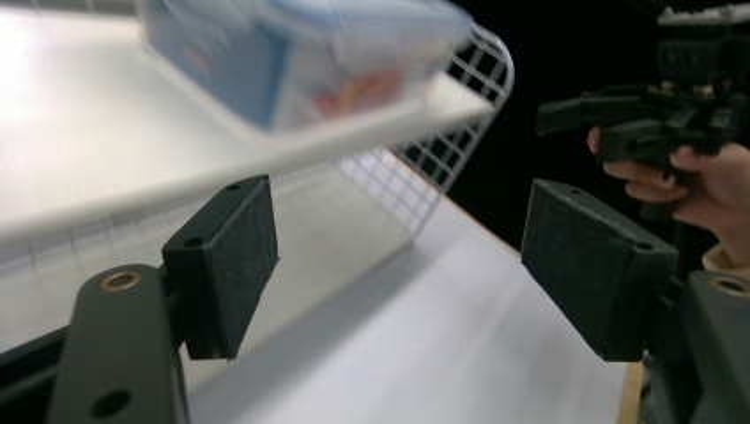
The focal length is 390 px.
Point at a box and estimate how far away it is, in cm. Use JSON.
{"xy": [303, 62], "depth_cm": 18.7}
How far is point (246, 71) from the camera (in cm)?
19.3
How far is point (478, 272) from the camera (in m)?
0.514
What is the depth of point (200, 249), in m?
0.069
